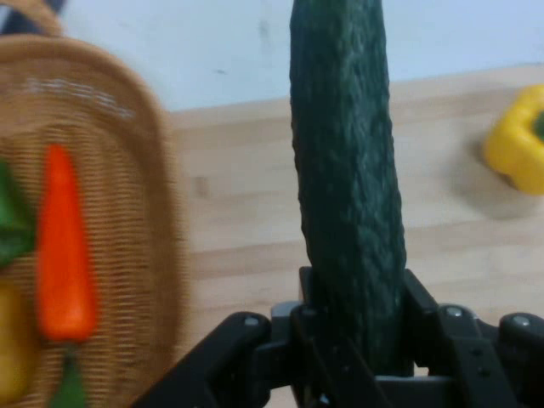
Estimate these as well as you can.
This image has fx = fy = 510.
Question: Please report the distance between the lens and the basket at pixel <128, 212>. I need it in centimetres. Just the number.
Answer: 43.6

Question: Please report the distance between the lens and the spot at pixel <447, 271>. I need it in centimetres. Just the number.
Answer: 42.0

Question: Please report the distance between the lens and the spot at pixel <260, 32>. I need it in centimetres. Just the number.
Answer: 49.3

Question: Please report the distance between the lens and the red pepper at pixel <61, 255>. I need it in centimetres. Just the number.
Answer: 40.2

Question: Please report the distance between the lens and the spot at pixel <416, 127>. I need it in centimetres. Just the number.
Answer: 46.0

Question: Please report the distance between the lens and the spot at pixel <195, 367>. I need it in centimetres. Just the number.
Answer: 11.1

